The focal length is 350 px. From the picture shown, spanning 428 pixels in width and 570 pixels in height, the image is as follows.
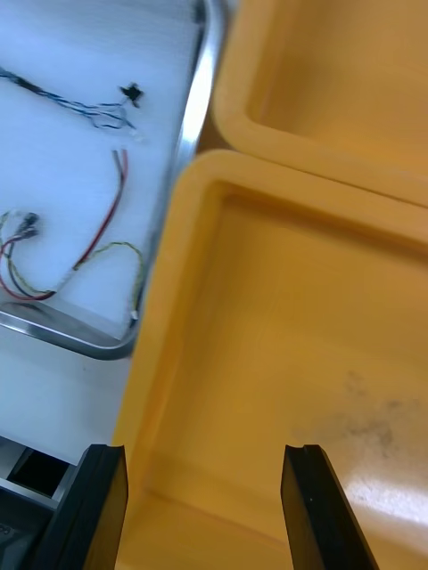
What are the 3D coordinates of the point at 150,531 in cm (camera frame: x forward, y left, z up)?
(28.1, 4.5, -20.0)

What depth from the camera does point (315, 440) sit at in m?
0.272

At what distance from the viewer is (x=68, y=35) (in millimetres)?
236

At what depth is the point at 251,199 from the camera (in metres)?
0.241

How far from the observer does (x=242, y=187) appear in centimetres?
18.0

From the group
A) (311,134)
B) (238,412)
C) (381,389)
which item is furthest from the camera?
(238,412)

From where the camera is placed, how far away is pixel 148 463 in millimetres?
302

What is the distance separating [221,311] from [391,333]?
12.1 centimetres

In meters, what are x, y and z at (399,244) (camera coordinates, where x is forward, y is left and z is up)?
(0.232, -0.128, 0.027)

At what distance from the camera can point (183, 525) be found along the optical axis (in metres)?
0.292

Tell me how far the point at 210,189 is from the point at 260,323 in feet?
0.375

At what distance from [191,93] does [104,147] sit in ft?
0.239

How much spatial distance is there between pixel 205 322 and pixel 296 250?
0.085 metres

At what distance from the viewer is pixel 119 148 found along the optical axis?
24.6 cm

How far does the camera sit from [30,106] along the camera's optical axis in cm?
25.1

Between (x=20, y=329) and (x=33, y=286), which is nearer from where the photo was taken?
(x=20, y=329)

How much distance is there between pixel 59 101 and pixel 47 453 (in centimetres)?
29.9

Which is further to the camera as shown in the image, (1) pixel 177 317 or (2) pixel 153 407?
(2) pixel 153 407

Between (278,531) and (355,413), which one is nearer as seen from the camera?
(355,413)

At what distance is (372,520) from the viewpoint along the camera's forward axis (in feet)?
0.915

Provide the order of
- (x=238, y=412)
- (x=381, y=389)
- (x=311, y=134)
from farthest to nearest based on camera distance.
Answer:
(x=238, y=412)
(x=381, y=389)
(x=311, y=134)

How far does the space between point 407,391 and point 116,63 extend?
1.003 ft

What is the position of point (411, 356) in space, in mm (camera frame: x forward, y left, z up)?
(246, -144, -51)
